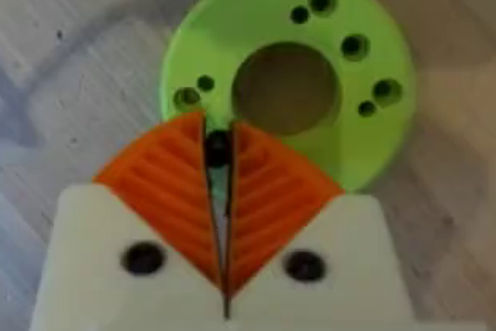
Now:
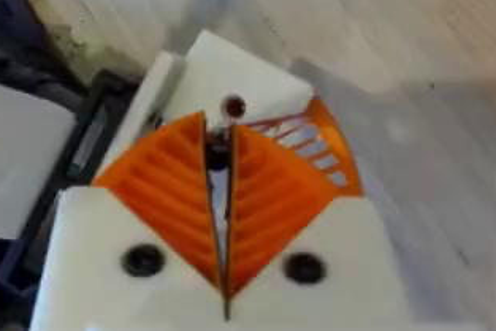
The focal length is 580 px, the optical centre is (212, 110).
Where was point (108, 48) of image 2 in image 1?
out of view
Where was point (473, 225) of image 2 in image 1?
hidden
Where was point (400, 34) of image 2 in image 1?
out of view
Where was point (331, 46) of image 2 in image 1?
out of view
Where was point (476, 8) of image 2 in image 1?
out of view
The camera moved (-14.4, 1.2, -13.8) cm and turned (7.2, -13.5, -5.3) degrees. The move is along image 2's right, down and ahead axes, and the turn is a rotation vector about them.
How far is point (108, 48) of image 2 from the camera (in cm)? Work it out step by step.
In image 1: out of view, so can't triangulate
Depth by eye ≈ 44.2 cm
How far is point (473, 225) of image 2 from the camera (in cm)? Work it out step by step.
In image 1: hidden, so can't triangulate
Depth by eye ≈ 36.9 cm
